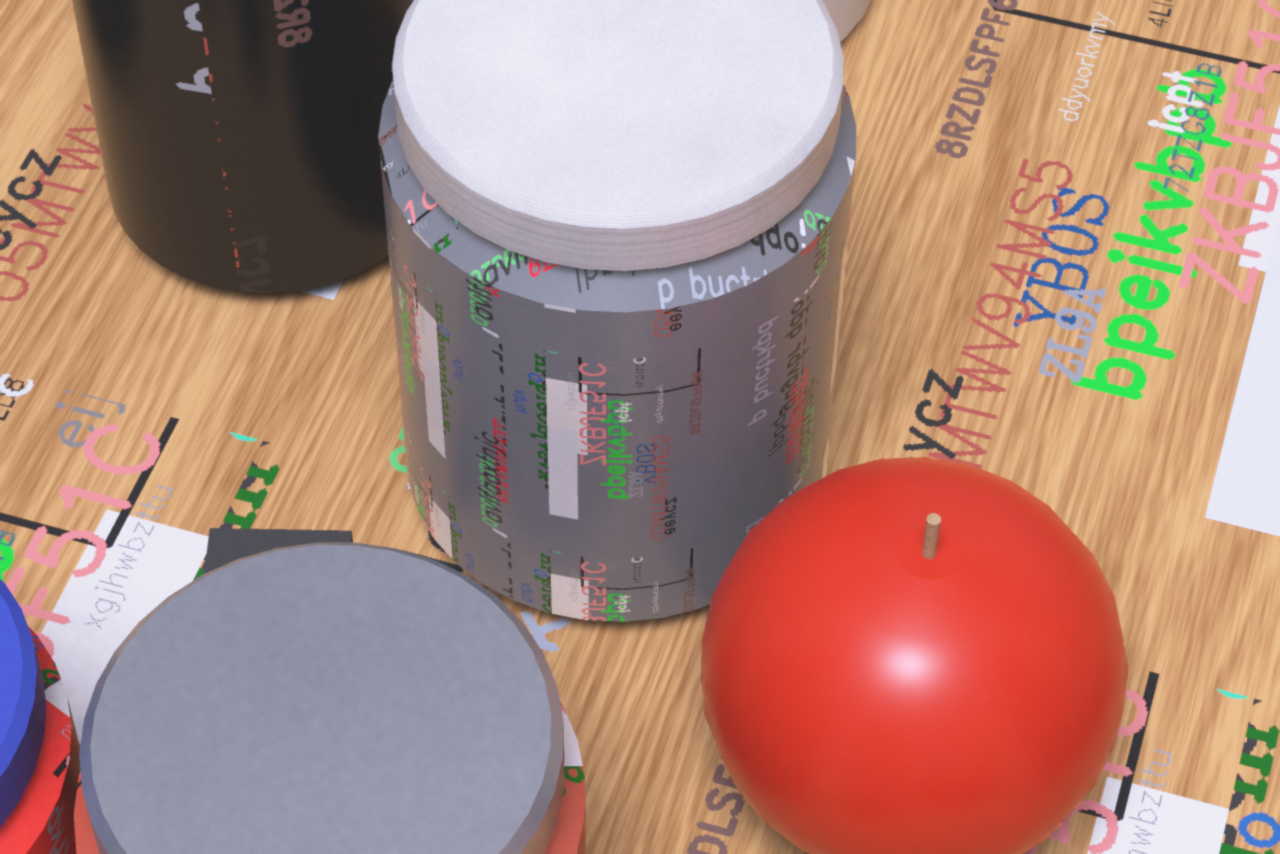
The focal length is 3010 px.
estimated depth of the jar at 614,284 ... 20.8 in
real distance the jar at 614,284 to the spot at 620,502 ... 2.3 in
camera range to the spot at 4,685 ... 19.1 in
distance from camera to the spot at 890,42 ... 28.2 in
